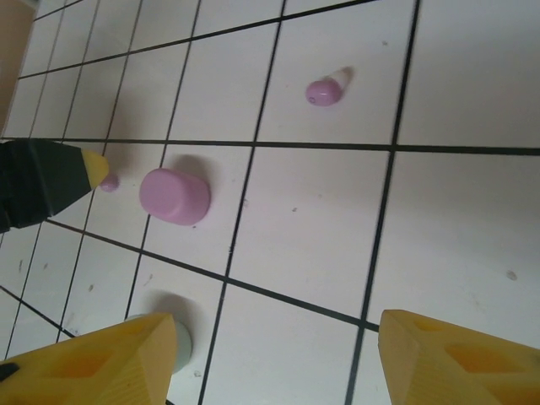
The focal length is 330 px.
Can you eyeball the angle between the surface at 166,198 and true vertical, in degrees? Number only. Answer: 82
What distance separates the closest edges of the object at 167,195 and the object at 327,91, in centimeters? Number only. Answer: 9.8
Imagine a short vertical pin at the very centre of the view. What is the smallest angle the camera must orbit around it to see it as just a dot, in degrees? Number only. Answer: 34
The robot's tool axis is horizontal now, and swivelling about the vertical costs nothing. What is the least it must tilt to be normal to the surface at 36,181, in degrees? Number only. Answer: 26
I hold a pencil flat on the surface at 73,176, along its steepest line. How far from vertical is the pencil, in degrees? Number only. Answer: 3
